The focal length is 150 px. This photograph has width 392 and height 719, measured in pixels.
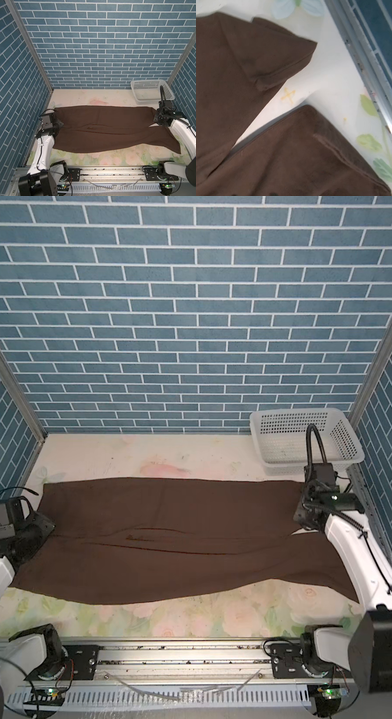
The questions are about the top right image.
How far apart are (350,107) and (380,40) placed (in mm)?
142

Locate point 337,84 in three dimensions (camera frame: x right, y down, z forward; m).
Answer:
(0.065, -0.019, 0.278)

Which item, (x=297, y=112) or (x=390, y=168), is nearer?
(x=297, y=112)

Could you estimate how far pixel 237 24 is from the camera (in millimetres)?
245

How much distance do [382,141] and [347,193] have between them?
0.315 ft

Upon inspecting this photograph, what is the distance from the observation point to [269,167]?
0.226 metres

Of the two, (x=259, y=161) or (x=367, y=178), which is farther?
(x=367, y=178)

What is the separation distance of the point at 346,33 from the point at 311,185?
257 mm

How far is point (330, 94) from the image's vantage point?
0.272m

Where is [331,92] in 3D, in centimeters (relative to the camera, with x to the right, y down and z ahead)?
(5.7, -0.7, 27.3)

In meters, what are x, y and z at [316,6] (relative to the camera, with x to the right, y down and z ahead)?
(0.032, -0.141, 0.288)

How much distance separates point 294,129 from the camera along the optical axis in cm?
24.2

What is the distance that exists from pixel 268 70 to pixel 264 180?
0.535 feet

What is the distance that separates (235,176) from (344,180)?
16.7 cm

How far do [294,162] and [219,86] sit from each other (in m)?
0.162

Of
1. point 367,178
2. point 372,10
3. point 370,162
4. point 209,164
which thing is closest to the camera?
point 209,164

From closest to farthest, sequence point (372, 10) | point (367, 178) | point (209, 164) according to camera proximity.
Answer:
point (209, 164), point (367, 178), point (372, 10)

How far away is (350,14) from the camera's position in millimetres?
365

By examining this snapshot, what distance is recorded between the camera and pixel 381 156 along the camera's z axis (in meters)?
0.281

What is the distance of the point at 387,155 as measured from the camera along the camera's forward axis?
284mm

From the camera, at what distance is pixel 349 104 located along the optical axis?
278 millimetres

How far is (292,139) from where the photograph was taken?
24.0 centimetres

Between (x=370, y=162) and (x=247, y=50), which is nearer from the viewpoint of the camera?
(x=247, y=50)
